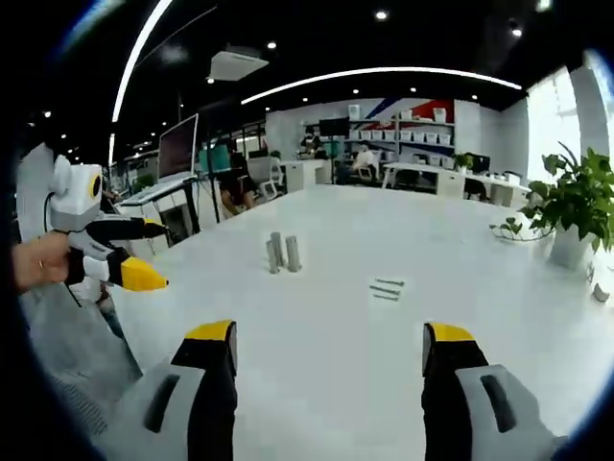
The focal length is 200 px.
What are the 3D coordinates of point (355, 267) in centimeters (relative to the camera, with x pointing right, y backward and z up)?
(6.8, -38.4, -6.4)

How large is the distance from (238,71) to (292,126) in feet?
10.807

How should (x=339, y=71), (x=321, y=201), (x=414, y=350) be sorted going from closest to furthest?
(x=414, y=350) < (x=321, y=201) < (x=339, y=71)

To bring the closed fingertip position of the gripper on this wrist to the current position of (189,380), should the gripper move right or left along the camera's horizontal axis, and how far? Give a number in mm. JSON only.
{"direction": "left", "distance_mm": 71}

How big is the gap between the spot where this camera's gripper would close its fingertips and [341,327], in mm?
136

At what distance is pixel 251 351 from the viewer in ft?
0.680

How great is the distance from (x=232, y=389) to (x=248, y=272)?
306 mm

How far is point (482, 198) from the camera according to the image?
2815mm

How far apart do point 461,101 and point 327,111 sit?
12.598 feet

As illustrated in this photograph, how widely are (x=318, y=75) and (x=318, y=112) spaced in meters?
1.686

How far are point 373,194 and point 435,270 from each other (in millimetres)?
745

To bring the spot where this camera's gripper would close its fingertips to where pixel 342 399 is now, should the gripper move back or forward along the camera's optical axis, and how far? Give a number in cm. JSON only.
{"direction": "forward", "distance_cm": 2.4}

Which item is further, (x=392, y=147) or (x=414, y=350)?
(x=392, y=147)

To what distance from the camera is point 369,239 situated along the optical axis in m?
0.502

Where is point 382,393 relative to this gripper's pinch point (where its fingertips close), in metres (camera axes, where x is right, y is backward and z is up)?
(0.058, -0.024, -0.097)

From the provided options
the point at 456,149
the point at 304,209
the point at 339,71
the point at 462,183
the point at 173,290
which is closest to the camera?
the point at 173,290

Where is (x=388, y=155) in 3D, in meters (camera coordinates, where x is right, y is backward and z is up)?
(1.790, -4.867, 2.081)

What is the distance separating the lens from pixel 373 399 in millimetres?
145

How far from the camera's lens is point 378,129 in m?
4.735

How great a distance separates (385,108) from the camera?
447.2 centimetres

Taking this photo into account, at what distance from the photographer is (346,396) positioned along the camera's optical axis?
6.00 inches

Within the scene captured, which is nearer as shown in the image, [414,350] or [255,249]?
[414,350]

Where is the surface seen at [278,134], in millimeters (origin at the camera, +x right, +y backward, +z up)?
(-1265, -5594, 3025)

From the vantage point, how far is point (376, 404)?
0.453 feet

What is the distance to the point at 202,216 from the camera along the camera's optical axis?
6.283 ft

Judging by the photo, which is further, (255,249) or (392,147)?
(392,147)

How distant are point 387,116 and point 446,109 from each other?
170.8 centimetres
